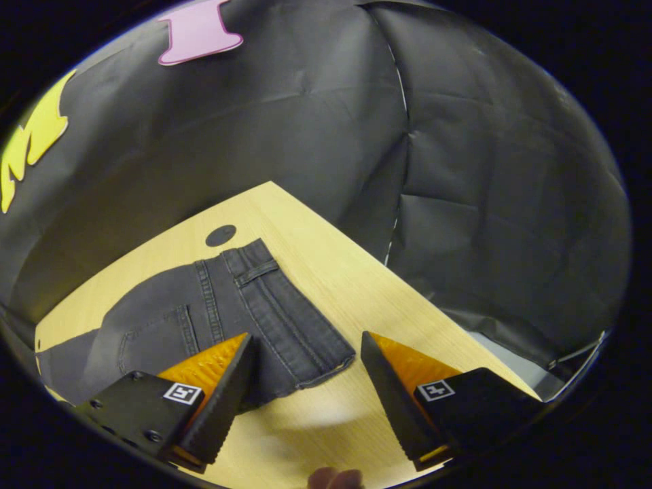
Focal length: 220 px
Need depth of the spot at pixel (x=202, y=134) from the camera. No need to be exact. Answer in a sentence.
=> The estimated depth of the spot at pixel (x=202, y=134) from the camera is 308 millimeters.
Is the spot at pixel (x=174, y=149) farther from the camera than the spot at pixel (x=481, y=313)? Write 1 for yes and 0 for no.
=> 0
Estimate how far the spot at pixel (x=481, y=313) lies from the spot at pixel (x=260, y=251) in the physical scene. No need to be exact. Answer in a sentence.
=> The distance from the spot at pixel (x=260, y=251) to the spot at pixel (x=481, y=313) is 930 millimeters.
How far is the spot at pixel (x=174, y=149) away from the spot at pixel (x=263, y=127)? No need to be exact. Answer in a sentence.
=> The estimated distance from the spot at pixel (x=263, y=127) to the spot at pixel (x=174, y=149) is 181 millimeters.
